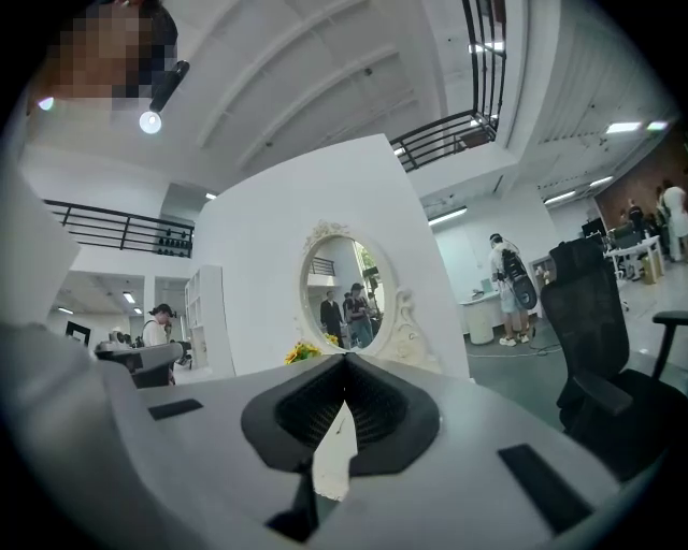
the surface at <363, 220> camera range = 0.8 m
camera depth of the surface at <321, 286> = 0.9 m
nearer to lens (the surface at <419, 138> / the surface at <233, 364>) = the surface at <233, 364>
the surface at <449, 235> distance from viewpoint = 3.0 m
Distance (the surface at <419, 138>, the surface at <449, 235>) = 2.0 m
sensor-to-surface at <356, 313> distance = 0.7 m
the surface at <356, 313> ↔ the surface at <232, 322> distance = 1.4 m
